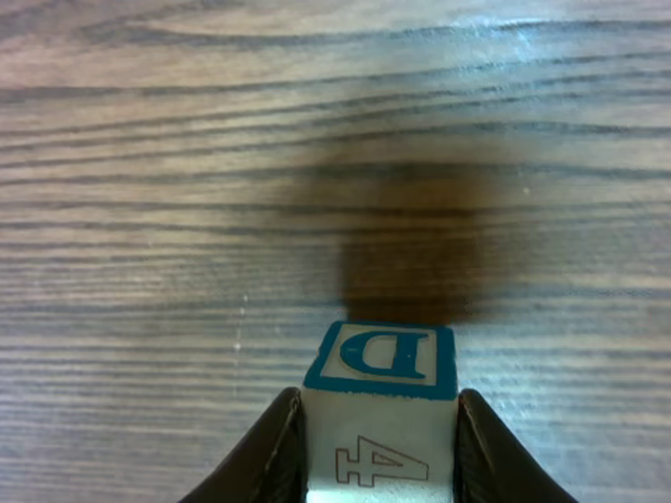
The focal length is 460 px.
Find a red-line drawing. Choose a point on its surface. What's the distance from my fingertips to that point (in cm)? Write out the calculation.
Where the fingertips would meet: pixel (378, 416), depth ≈ 9.5 cm
Red-line drawing: pixel (387, 463), depth ≈ 8.6 cm
Forward = object depth − fingertip depth = 8.6 − 9.5 = -0.9 cm
Right of the fingertips ≈ 0.2 cm
Down from the fingertips ≈ 0.6 cm
Straight-line distance = √(forward² + right² + down²) = √((-0.9)² + 0.2² + 0.6²) = 1.1 cm
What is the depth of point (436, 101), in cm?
10.7
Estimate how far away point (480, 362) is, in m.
0.120
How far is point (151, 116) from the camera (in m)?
0.117
